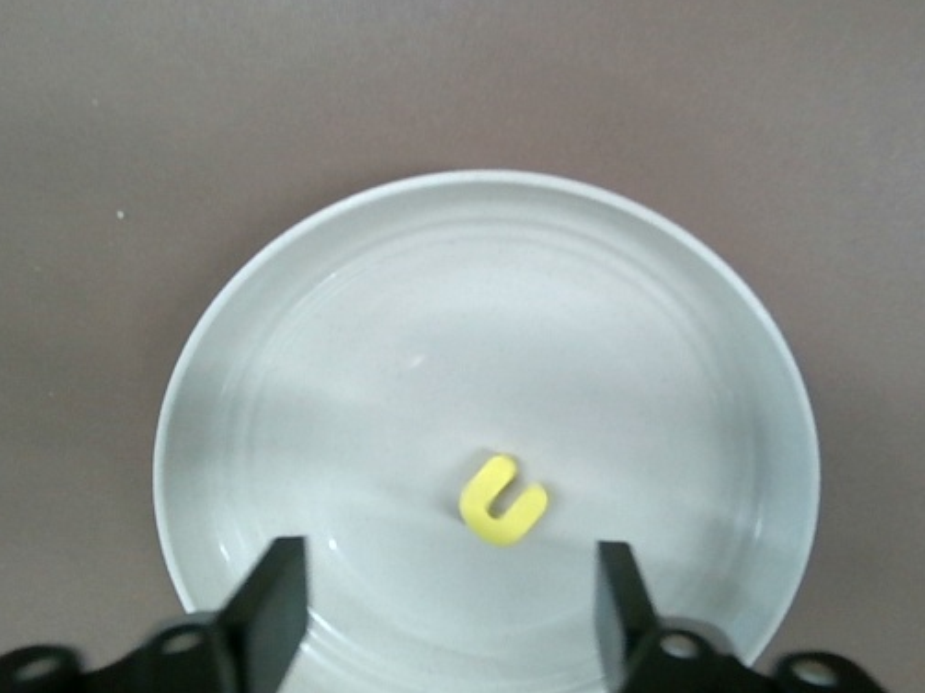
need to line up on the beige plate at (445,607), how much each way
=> To point right at the beige plate, I need to shift 8 mm to the left and 49 mm down.
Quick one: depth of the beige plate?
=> Measured from the camera, the beige plate is 243 mm away.
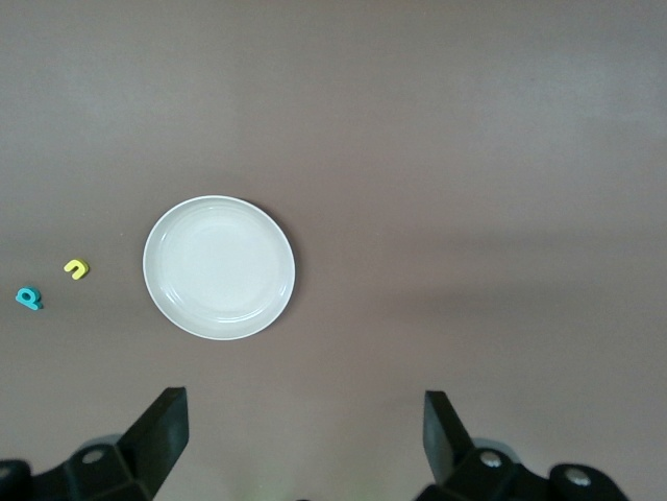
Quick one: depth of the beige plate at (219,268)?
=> Measured from the camera, the beige plate is 552 mm away.
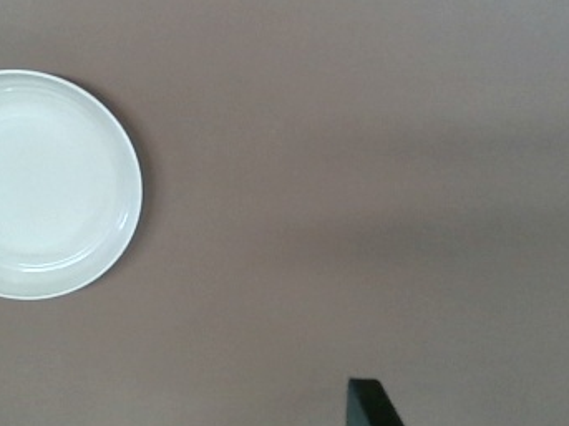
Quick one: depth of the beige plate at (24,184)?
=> Measured from the camera, the beige plate is 551 mm away.
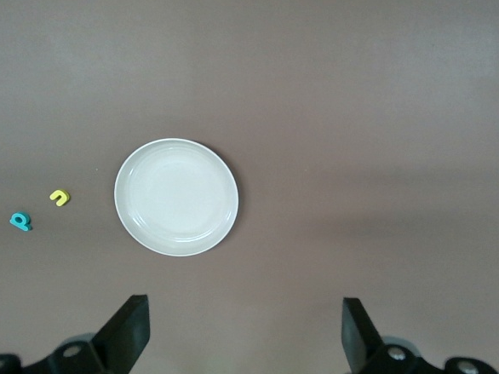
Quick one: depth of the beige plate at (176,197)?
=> Measured from the camera, the beige plate is 551 mm away.
